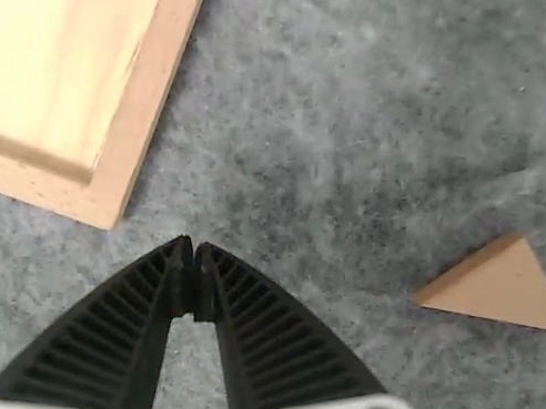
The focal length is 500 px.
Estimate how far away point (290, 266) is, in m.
0.14
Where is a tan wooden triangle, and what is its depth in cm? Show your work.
Pixel: (498, 285)
Edge pixels: (492, 319), (508, 234)
Span in the image = √((508 - 492)² + (319 - 234)²) = 86 px
Actual span ≈ 2.4 cm
Depth = focal length · actual span / span in the image = 500 · 2.4 / 86 = 14.0 cm
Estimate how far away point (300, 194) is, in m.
0.14
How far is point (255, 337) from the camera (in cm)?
9.2
